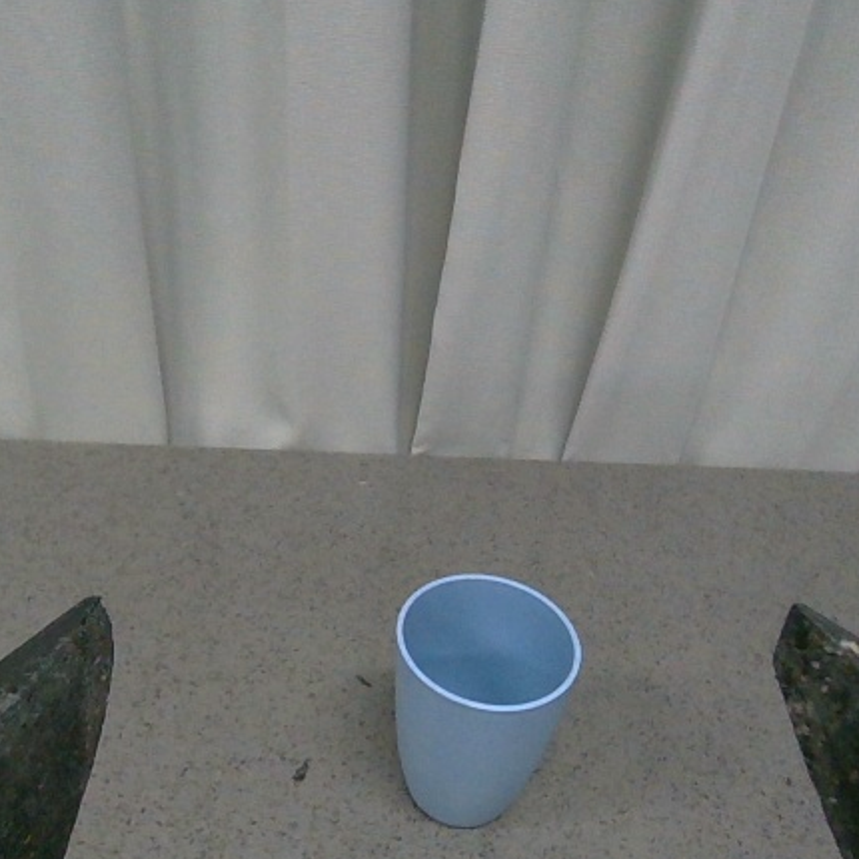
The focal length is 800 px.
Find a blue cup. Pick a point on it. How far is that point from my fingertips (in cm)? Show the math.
Where the fingertips would meet: at (445, 626), depth ≈ 10.2 cm
Blue cup: at (488, 648), depth ≈ 39.5 cm
Forward = object depth − fingertip depth = 39.5 − 10.2 = 29.3 cm
Right of the fingertips ≈ 5.1 cm
Down from the fingertips ≈ 6.4 cm
Total distance = √(forward² + right² + down²) = √(29.3² + 5.1² + 6.4²) = 30.4 cm
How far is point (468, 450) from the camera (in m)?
0.665
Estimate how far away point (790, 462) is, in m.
0.680
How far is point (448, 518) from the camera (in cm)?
59.6
